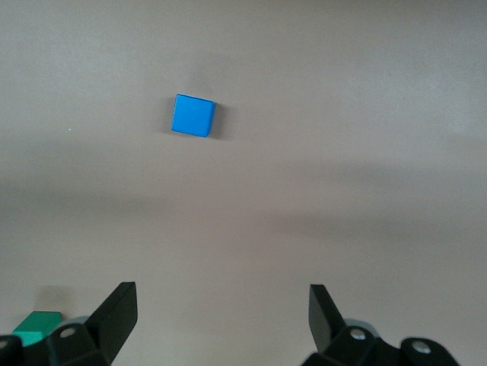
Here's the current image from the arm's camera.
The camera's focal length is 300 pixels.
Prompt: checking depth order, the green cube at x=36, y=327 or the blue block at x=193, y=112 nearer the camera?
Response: the blue block

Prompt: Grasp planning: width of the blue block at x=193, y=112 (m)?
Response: 0.051 m

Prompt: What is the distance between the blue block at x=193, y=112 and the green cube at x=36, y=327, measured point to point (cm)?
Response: 44.6 cm

